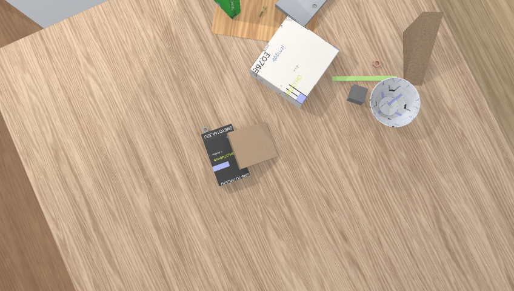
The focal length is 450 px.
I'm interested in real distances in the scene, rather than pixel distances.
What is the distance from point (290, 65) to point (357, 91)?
Approx. 16.6 cm
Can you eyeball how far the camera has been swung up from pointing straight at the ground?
Approx. 5°
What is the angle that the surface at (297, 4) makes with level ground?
Approx. 0°
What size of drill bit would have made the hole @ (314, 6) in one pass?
Approx. 1.1 cm
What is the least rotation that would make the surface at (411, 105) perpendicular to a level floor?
Approx. 33°
